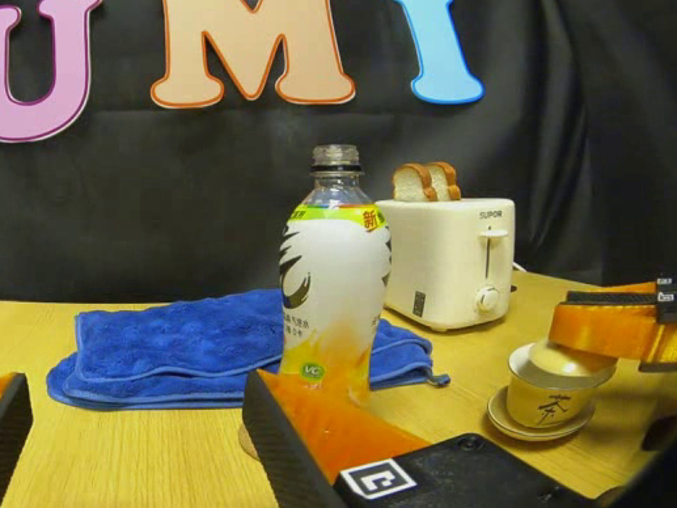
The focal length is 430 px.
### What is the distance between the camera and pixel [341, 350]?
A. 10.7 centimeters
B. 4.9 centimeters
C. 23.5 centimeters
C.

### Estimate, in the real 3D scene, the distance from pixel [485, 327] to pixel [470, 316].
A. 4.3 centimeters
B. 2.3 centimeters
A.

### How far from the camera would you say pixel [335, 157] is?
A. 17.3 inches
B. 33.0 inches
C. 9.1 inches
C.

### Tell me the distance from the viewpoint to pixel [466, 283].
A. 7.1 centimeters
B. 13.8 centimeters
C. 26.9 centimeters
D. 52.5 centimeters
D.

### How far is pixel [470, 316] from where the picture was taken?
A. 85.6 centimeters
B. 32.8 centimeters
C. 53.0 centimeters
C.

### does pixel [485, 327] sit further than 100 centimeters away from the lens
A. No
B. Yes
A.

